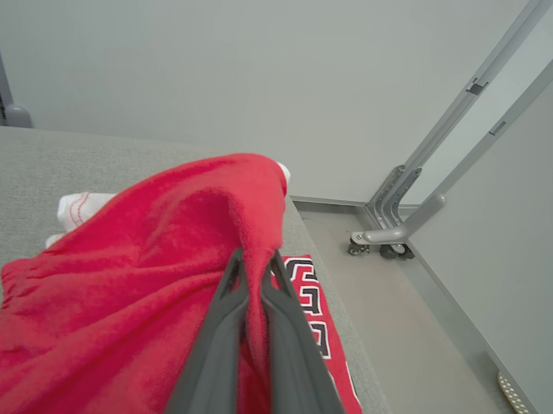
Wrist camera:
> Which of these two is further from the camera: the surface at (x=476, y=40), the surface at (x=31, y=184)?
the surface at (x=476, y=40)
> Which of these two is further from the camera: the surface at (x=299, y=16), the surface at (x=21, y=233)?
the surface at (x=299, y=16)
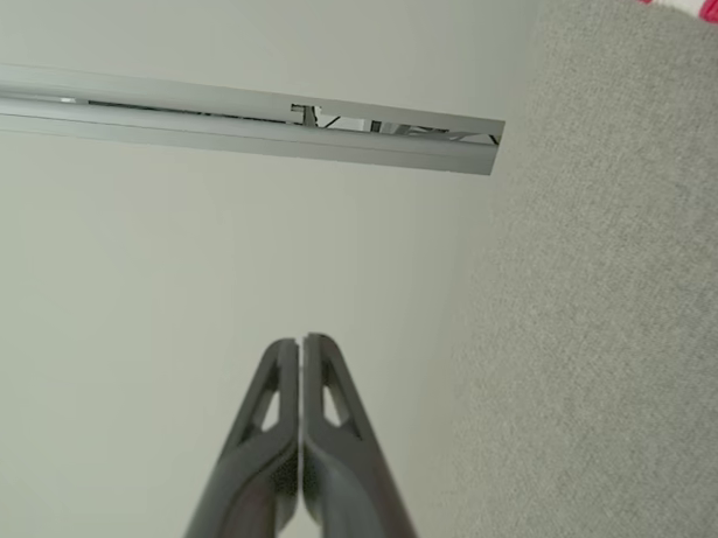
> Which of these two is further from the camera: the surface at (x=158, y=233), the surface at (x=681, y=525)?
the surface at (x=158, y=233)
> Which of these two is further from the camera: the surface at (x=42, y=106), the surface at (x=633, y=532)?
the surface at (x=42, y=106)
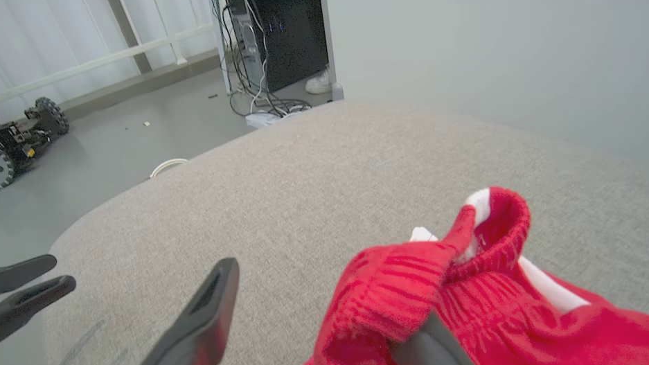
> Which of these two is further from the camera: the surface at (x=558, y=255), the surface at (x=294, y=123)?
the surface at (x=294, y=123)
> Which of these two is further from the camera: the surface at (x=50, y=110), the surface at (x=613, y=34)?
the surface at (x=50, y=110)
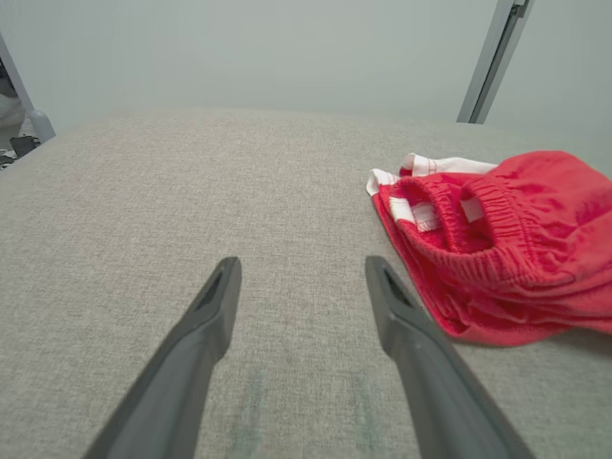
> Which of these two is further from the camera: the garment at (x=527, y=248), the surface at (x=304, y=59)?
the surface at (x=304, y=59)
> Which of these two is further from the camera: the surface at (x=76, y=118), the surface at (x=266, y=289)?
the surface at (x=76, y=118)
